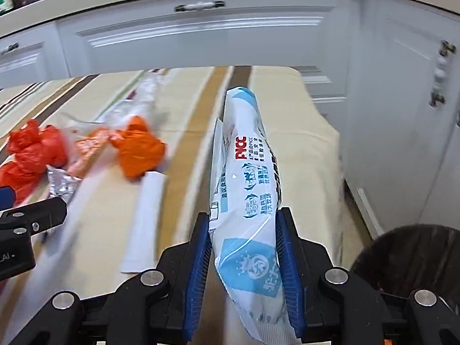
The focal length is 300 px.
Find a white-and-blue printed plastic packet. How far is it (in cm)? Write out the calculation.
Pixel: (245, 179)
Endpoints: (210, 222), (275, 214)
Span in the image = sqrt((275 - 210)^2 + (222 - 214)^2) = 65 px
Physical span ≈ 2.5 cm
Distance = focal length * physical span / span in the image = 300 * 2.5 / 65 = 11.5 cm
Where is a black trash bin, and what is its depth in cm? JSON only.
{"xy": [445, 260], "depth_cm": 35.5}
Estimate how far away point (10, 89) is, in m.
0.52
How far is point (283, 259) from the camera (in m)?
0.10
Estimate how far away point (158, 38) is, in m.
0.68
